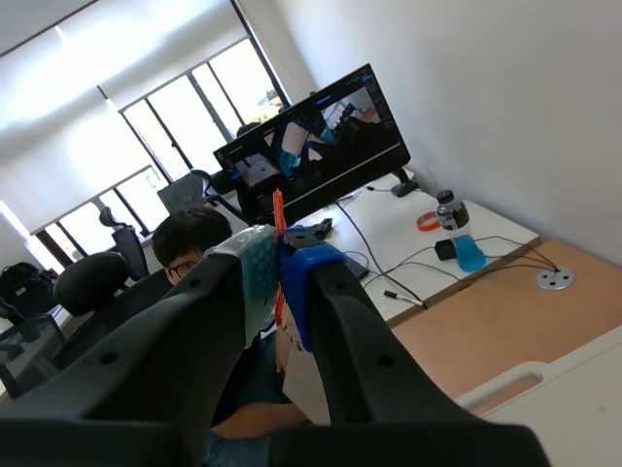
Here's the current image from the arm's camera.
How far back is the spot at (26, 110) relative to the spot at (266, 158), as seen by the camera in meters? A rough figure will do. Tell me briefly.
Answer:
Roughly 1.6 metres.
Who's closer to the camera, the spot at (405, 20) or the spot at (292, 165)? Tell me briefly.
Answer:
I'd say the spot at (405, 20).
need distance the spot at (292, 165) to the spot at (124, 188)
Answer in meters. A rough figure will do. Tell me briefly.
Answer:
That's roughly 2.5 metres.
The spot at (124, 188) vs the spot at (466, 327): is the first one nearer the camera? (Y/N)
Answer:
N.
